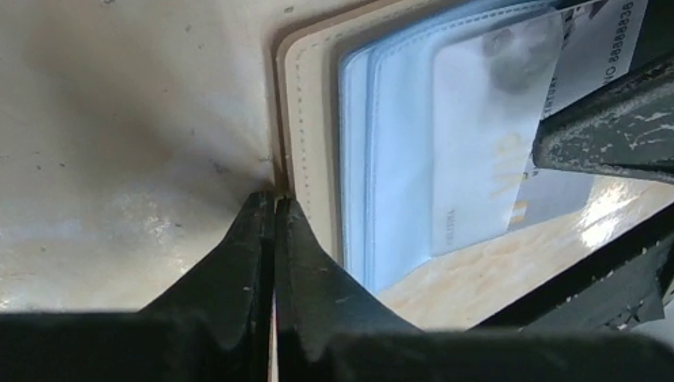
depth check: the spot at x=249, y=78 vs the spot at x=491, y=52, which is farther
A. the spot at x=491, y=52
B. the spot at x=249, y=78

A. the spot at x=491, y=52

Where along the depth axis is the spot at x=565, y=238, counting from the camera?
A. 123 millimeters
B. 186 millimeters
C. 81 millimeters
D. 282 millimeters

D. 282 millimeters

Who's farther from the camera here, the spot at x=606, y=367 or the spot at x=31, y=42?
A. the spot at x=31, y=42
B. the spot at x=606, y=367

A. the spot at x=31, y=42

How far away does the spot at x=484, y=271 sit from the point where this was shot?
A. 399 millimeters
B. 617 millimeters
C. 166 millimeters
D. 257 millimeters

D. 257 millimeters

